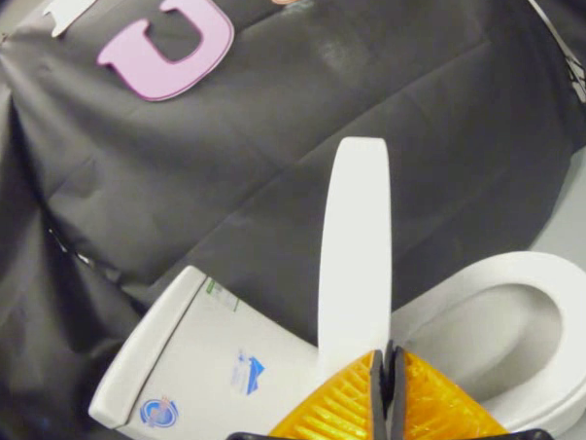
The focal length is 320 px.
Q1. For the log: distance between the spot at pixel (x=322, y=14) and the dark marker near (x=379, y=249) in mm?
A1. No dark marker in view

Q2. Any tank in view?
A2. Yes

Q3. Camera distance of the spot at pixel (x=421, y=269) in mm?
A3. Approximately 739 mm

